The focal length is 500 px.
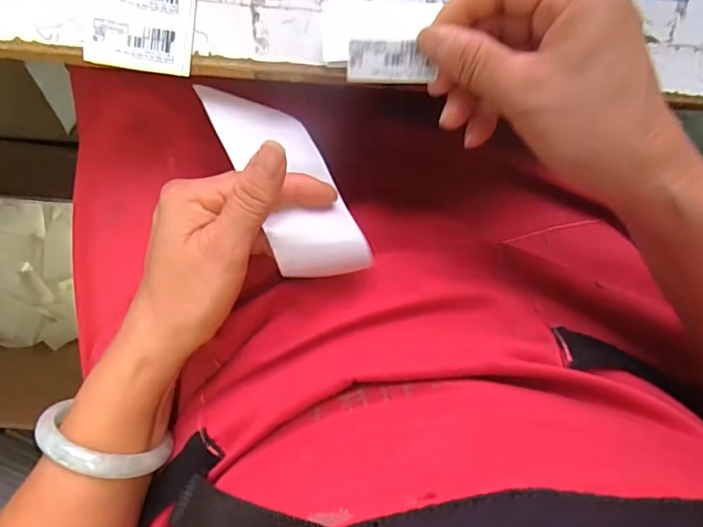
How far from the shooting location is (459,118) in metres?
0.252

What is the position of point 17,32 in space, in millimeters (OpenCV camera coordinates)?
(-178, -123, 266)

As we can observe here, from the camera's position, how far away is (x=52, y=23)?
0.879ft

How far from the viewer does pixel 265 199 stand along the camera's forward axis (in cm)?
24.6

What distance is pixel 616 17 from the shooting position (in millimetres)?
201

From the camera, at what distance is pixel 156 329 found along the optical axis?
0.805 ft

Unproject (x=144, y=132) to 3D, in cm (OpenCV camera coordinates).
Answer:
(-14.0, -8.9, 33.7)

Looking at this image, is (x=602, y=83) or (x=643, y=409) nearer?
(x=602, y=83)

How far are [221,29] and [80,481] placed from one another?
25.1 centimetres

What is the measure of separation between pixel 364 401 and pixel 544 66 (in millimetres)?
174

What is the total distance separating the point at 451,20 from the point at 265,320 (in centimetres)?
19.3

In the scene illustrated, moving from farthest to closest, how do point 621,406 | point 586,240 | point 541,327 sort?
point 586,240
point 541,327
point 621,406

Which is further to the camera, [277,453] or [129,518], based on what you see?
[129,518]

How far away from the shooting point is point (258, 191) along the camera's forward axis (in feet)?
0.802

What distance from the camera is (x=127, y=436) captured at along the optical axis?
0.846 feet

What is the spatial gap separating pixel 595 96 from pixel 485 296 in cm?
12.2

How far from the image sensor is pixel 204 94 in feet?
0.995

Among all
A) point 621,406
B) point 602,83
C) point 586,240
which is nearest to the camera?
point 602,83

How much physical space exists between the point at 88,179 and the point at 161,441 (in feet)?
0.599

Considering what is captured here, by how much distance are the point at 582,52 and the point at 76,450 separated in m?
0.297

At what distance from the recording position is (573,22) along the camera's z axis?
0.205m

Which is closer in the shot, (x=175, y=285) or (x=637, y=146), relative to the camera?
(x=637, y=146)

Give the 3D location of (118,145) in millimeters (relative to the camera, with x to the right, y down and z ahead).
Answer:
(-159, -80, 340)
